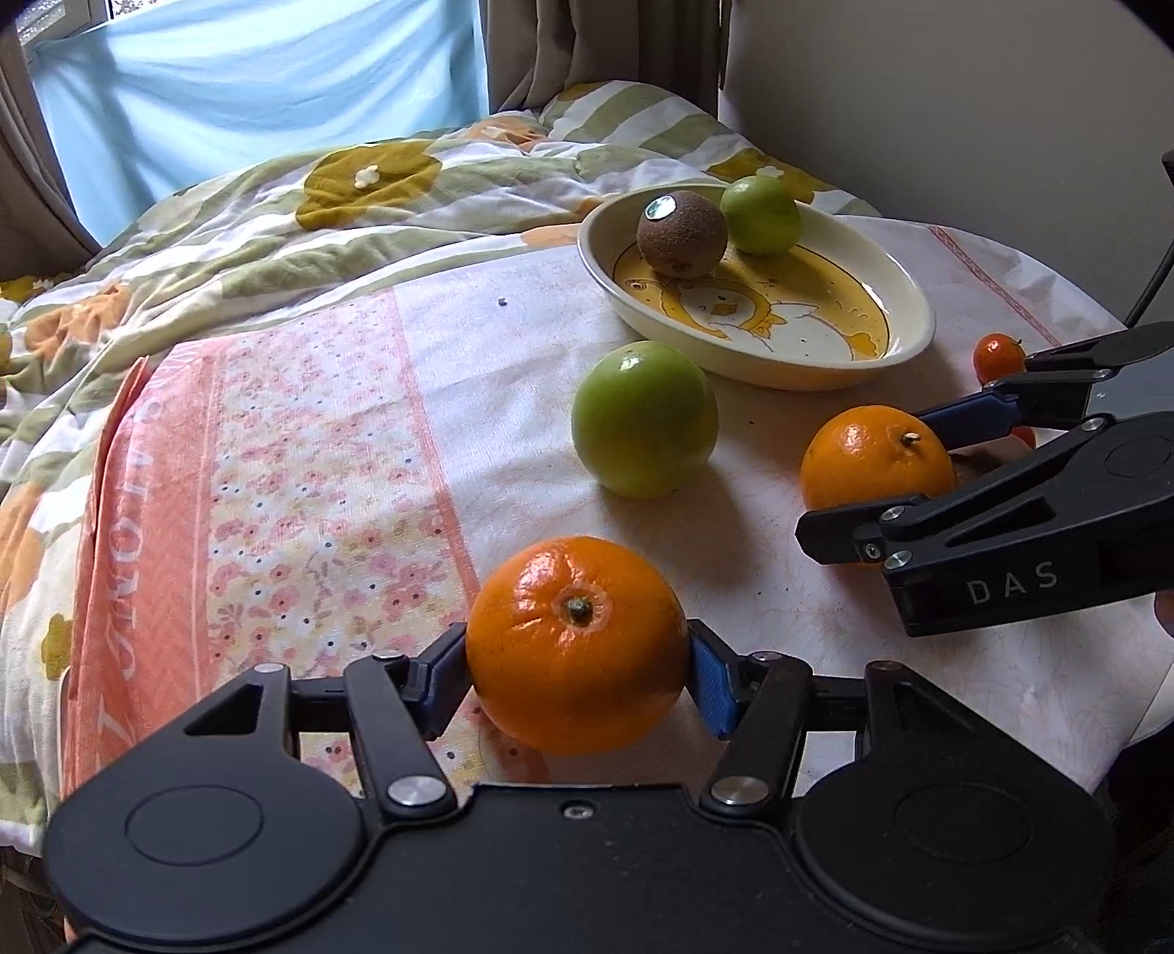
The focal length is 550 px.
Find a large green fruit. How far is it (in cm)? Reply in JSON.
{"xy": [644, 417], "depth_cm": 17.6}
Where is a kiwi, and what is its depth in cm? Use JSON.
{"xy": [681, 233], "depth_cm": 25.6}
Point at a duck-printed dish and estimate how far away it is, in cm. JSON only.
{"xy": [910, 323], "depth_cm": 24.3}
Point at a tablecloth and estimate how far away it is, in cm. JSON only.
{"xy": [514, 382], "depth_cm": 24.3}
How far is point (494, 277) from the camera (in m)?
0.295
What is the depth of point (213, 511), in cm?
20.1
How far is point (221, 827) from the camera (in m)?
0.046
